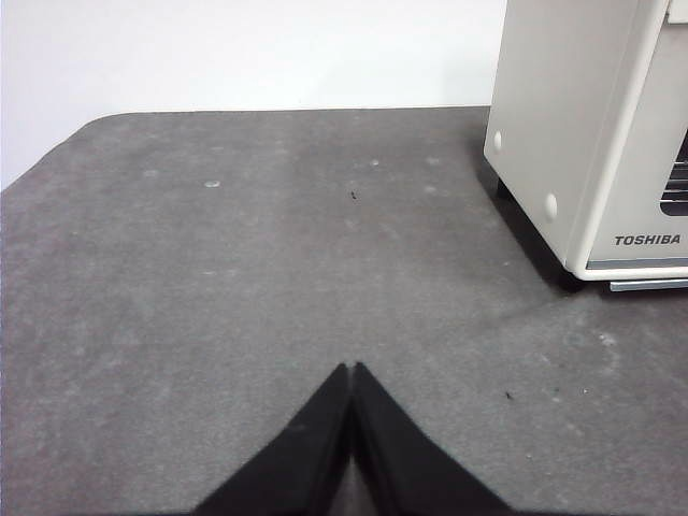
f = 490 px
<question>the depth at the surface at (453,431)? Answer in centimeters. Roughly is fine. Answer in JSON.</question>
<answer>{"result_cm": 25}</answer>
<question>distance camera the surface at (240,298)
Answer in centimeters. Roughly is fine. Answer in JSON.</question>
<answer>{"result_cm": 34}</answer>
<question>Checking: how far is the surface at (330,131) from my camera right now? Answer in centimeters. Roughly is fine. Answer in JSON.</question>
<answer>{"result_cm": 62}</answer>
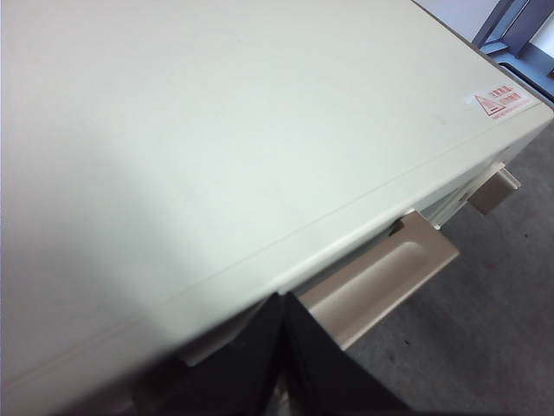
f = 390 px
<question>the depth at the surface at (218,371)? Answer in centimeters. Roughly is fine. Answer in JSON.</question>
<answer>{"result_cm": 8}</answer>
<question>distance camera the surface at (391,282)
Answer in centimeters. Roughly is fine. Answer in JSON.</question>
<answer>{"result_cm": 15}</answer>
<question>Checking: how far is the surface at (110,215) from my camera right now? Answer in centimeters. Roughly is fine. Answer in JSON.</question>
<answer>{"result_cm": 12}</answer>
